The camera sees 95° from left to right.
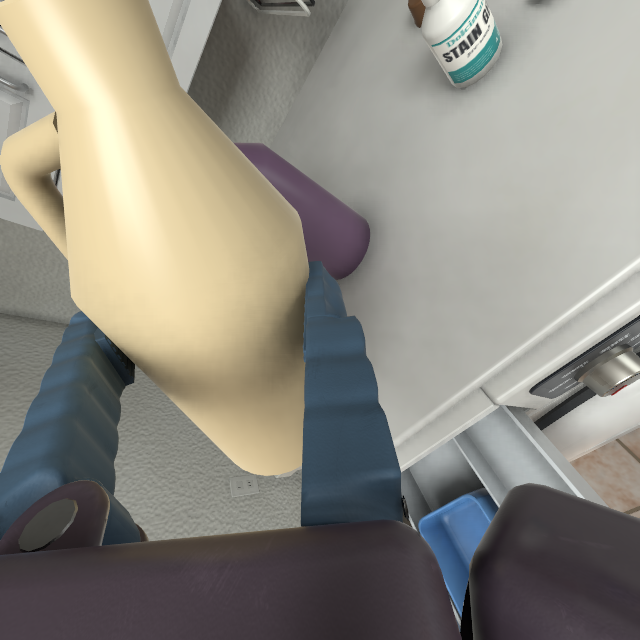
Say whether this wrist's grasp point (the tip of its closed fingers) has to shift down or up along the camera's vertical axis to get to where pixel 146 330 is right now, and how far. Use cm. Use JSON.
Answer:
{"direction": "down", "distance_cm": 2.5}

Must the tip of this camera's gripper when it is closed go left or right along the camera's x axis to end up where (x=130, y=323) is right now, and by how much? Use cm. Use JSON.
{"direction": "left", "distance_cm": 6.6}

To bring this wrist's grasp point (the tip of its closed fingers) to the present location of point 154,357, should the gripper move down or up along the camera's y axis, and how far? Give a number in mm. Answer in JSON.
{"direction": "down", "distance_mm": 38}

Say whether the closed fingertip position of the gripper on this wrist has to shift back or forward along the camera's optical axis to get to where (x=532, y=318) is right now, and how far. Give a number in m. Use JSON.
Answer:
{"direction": "forward", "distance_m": 0.049}

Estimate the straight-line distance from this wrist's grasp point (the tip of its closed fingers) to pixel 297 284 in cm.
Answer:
4.8

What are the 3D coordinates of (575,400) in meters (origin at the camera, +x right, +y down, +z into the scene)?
(0.288, 0.091, 0.330)

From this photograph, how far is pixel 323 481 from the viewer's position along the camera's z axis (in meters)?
0.063

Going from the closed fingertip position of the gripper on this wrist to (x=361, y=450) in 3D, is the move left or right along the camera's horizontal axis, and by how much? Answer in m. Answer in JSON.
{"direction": "right", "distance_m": 0.017}

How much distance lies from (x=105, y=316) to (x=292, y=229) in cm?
8.5

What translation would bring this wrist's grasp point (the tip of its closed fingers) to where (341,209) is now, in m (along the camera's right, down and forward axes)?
(0.034, -0.119, 0.179)

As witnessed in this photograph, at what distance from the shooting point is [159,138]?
0.100 m

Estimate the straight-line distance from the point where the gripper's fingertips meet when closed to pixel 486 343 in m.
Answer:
0.177

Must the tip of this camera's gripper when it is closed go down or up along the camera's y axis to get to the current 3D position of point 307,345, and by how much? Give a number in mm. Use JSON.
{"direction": "down", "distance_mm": 30}

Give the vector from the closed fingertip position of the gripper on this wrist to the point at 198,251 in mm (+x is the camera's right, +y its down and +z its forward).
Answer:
(-38, -4, -84)

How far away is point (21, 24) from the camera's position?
0.266ft

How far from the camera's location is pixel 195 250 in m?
0.108

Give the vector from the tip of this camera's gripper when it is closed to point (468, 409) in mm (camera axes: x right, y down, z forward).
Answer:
(143, 103, 76)

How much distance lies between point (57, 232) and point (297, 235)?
13.8 centimetres

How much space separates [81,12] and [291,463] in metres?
0.255

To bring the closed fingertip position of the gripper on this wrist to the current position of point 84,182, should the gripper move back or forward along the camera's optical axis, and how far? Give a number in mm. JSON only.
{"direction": "back", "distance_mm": 92}
